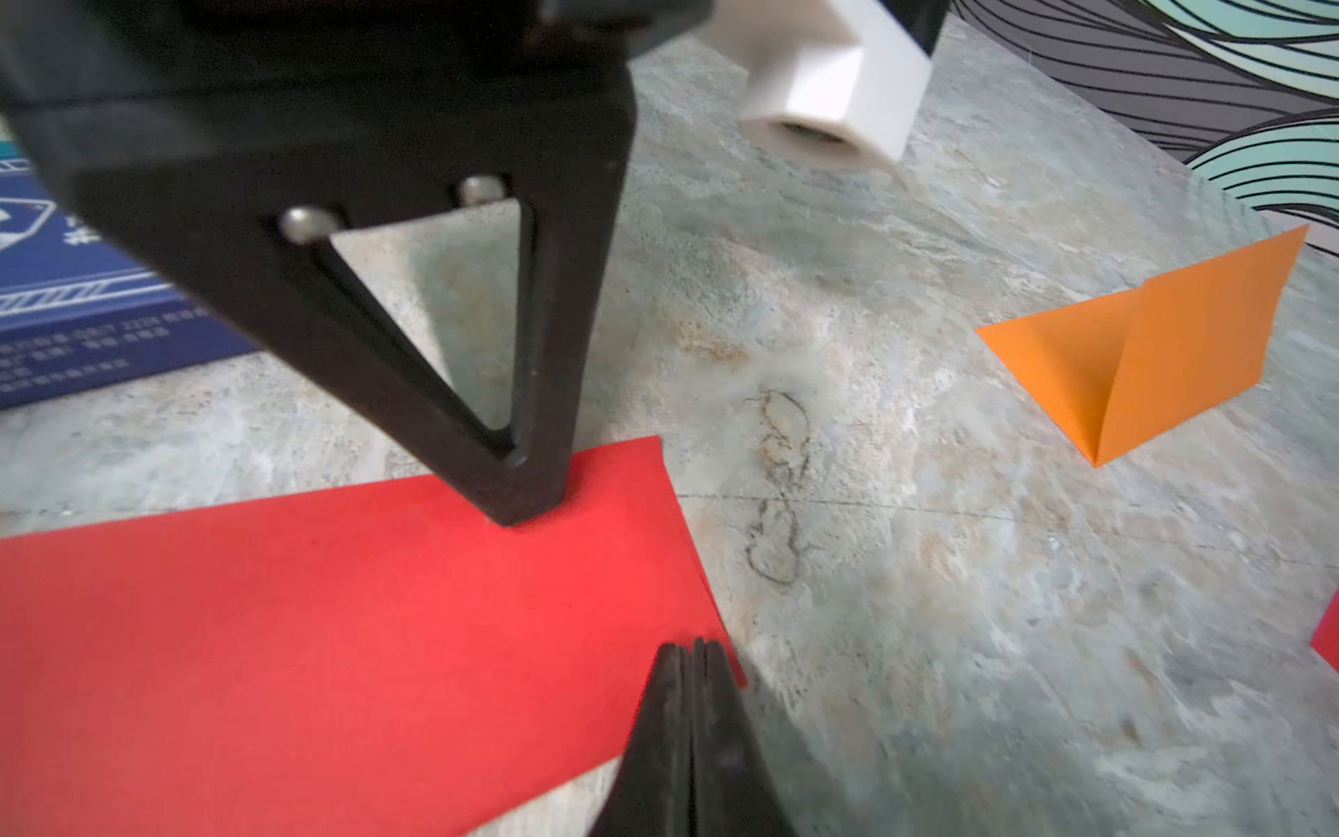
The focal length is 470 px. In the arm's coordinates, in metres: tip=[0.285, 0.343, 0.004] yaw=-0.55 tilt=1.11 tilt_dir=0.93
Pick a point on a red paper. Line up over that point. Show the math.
Red paper: at (346, 660)
Going straight down, the gripper lands at: (684, 681)
Offset right in the picture ≈ -0.067 m
Offset up in the picture ≈ 0.001 m
Picture right, in the arm's axes = (cos(yaw), sin(yaw)) = (cos(-0.55), sin(-0.55)) = (0.853, -0.523)
Picture up, in the arm's axes = (-sin(yaw), cos(yaw)) = (0.523, 0.853)
Move = offset right · picture right + offset up · picture up = -0.067 · (0.853, -0.523) + 0.001 · (0.523, 0.853) = (-0.057, 0.036) m
Target = tip + move = (0.285, 0.343) + (-0.057, 0.036) = (0.228, 0.379) m
Distance to move = √((-0.057)² + 0.036²) = 0.067 m
Lined up to begin with (within 0.02 m)? 0.067 ≥ 0.02, so no
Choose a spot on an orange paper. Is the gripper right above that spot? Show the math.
Orange paper: at (1127, 361)
Going straight down, the gripper lands at: (684, 681)
Offset right in the picture ≈ 0.134 m
Offset up in the picture ≈ 0.084 m
Picture right, in the arm's axes = (cos(yaw), sin(yaw)) = (cos(-0.55), sin(-0.55)) = (0.853, -0.523)
Picture up, in the arm's axes = (-sin(yaw), cos(yaw)) = (0.523, 0.853)
Move = offset right · picture right + offset up · picture up = 0.134 · (0.853, -0.523) + 0.084 · (0.523, 0.853) = (0.158, 0.002) m
Target = tip + move = (0.285, 0.343) + (0.158, 0.002) = (0.443, 0.345) m
Distance to move = √(0.158² + 0.002²) = 0.158 m
Lined up (within 0.02 m)? 0.158 ≥ 0.02, so no
